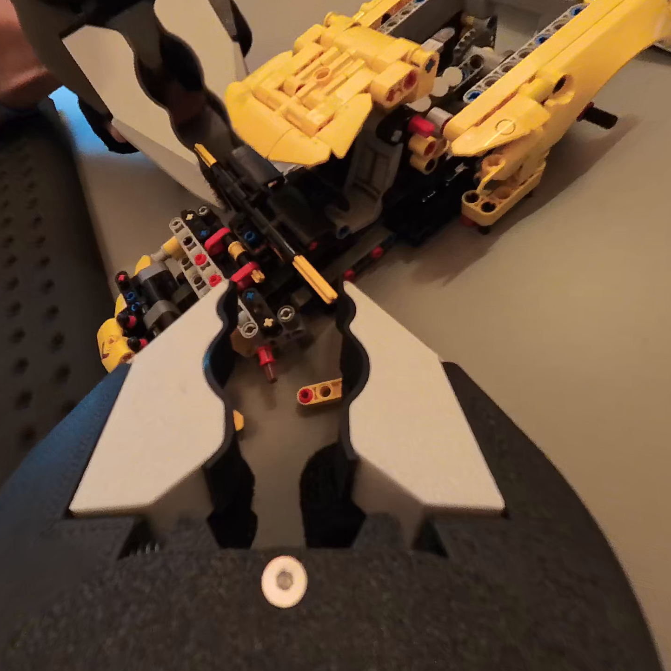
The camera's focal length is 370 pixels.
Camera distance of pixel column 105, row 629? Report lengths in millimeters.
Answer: The depth is 43 mm.
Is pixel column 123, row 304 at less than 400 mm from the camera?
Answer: yes
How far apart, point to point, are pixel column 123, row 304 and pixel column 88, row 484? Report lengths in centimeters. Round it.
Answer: Straight line: 14 cm.
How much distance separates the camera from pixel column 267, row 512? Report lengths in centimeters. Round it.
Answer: Its depth is about 15 cm.
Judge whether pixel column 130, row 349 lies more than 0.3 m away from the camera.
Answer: no
